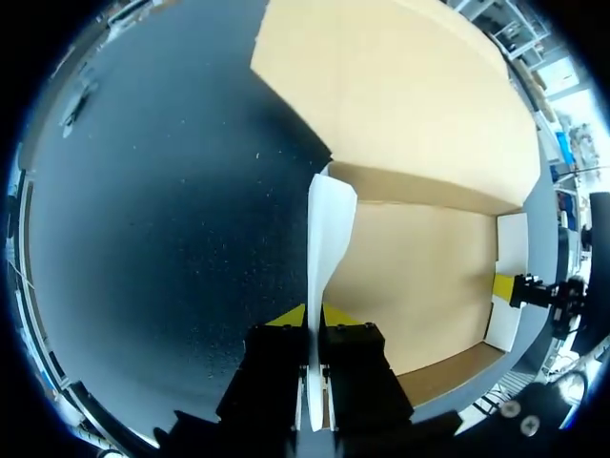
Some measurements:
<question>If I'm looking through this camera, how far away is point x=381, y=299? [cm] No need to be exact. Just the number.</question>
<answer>12</answer>
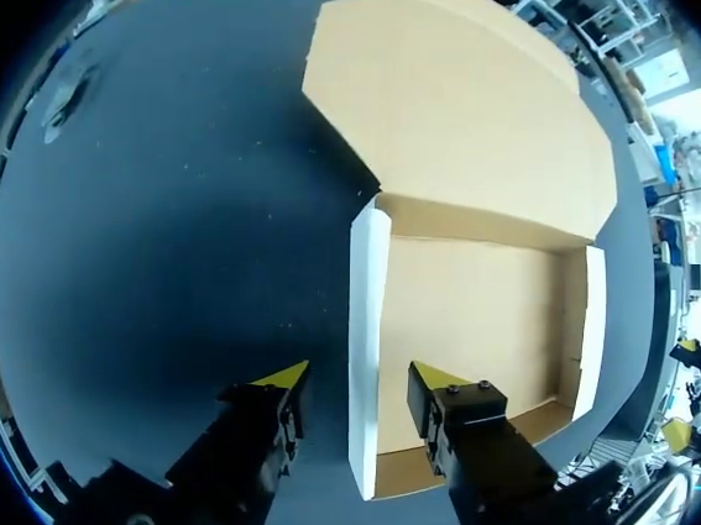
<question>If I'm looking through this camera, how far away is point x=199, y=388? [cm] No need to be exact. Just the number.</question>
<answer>12</answer>
